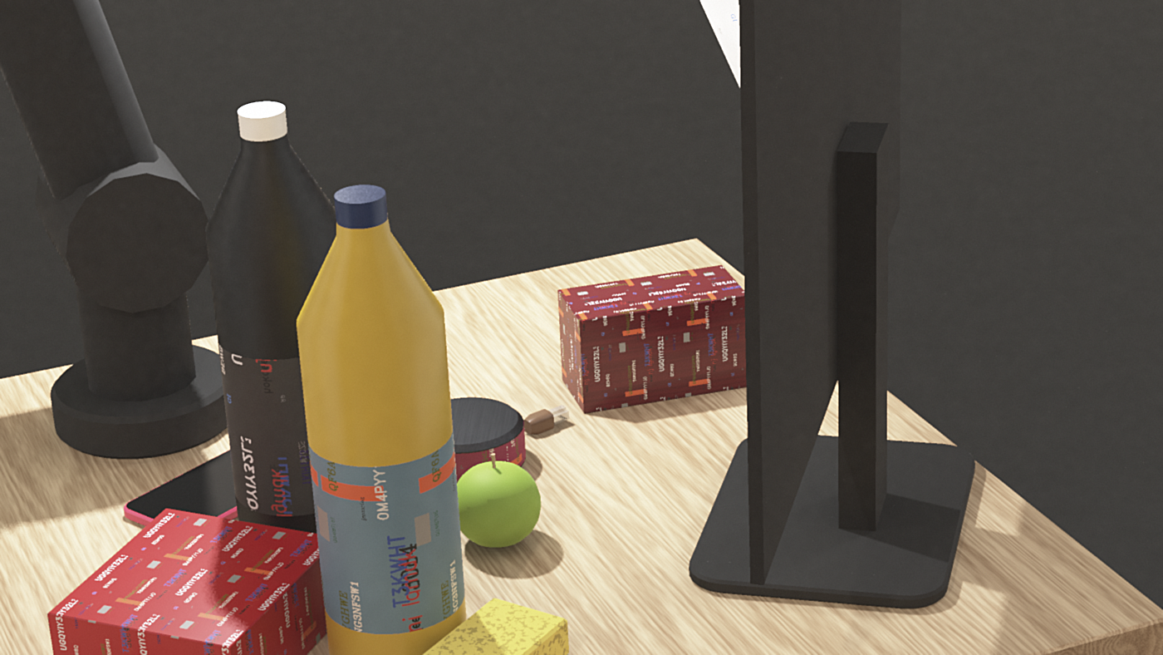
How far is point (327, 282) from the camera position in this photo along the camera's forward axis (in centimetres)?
149.1

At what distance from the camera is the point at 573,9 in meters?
5.43

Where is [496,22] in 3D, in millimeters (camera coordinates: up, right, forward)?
(641, -179, 5372)

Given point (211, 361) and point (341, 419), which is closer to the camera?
point (341, 419)

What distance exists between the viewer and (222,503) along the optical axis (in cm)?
179.1

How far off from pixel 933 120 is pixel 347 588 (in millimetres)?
3299

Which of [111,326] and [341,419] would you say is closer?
[341,419]

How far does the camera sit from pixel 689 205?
4374mm

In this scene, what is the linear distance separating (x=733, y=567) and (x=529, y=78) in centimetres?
342.4

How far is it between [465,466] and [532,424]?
0.09 metres

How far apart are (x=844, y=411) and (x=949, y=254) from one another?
2.49 meters

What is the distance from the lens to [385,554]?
1535 millimetres

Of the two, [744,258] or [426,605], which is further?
[426,605]

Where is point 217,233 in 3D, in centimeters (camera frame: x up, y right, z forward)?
(6.0, -23.4, 163.9)

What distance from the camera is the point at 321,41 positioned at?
208.86 inches

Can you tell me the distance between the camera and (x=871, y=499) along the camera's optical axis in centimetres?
170.0

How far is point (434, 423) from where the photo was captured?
4.982 feet

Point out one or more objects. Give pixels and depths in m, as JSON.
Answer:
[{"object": "monitor", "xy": [825, 329], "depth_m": 1.611}, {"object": "plug", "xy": [545, 420], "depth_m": 1.881}]
